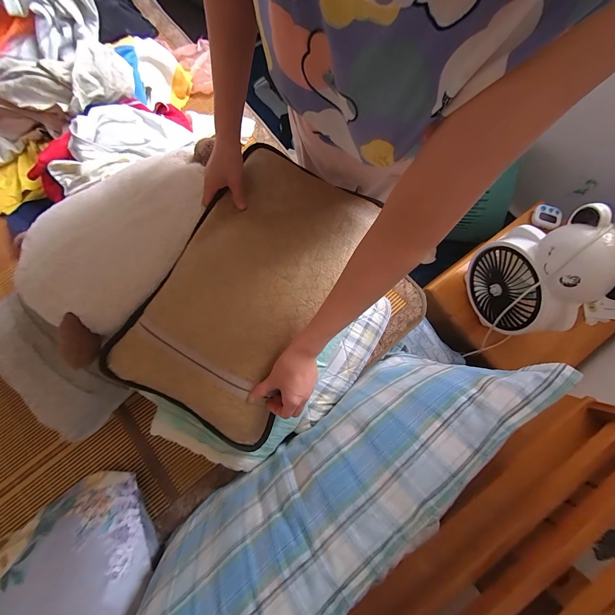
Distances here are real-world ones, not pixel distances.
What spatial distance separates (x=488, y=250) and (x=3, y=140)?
1271 mm

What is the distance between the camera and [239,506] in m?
0.44

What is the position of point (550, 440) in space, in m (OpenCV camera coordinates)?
(0.347, 0.190, 0.402)

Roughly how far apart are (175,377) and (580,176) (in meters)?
1.32

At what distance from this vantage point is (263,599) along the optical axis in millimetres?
314

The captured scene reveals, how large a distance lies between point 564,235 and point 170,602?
819 mm

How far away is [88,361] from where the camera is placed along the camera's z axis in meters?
0.47

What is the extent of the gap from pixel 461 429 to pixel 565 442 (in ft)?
0.61

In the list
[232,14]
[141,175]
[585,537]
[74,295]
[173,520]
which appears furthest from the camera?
[173,520]

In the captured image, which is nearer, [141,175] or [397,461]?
[397,461]

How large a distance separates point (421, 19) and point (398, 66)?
0.03 meters

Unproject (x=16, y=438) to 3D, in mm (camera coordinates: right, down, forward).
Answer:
(-670, 301, 647)

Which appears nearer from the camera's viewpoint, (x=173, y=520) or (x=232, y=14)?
(x=232, y=14)

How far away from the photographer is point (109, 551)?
49.4 centimetres

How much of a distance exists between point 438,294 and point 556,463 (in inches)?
17.75

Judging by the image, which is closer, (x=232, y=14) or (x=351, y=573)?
(x=351, y=573)

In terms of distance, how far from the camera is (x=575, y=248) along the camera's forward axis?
465mm

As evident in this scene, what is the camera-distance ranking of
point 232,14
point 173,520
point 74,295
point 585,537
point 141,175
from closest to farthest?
point 585,537 → point 232,14 → point 74,295 → point 141,175 → point 173,520

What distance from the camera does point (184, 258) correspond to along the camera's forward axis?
46.6 cm

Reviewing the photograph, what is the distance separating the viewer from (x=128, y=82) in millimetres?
709

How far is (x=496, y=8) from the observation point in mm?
164

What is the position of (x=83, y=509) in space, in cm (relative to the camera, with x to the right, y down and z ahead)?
(-42.2, 38.1, 52.9)

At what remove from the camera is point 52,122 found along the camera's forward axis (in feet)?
2.32
